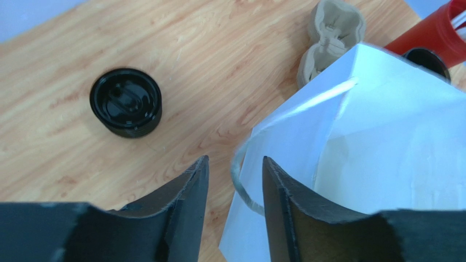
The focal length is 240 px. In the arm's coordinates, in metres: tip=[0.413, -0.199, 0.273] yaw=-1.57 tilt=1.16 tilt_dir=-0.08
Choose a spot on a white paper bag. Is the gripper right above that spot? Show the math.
White paper bag: at (377, 158)
Going straight down, the gripper lands at: (208, 185)
Offset right in the picture ≈ 0.185 m
Offset up in the picture ≈ 0.025 m
Picture right, in the arm's axes = (cos(yaw), sin(yaw)) = (cos(-1.57), sin(-1.57)) = (0.001, -1.000)
Picture up, in the arm's axes = (-sin(yaw), cos(yaw)) = (1.000, 0.001)
Move = offset right × picture right + offset up × picture up = 0.185 × (0.001, -1.000) + 0.025 × (1.000, 0.001) = (0.025, -0.185) m
New position = tip + move = (0.413, -0.199) + (0.025, -0.185) = (0.438, -0.384) m
Distance to move = √(0.025² + (-0.185)²) = 0.187 m
Lined up (within 0.02 m)? 0.187 ≥ 0.02, so no
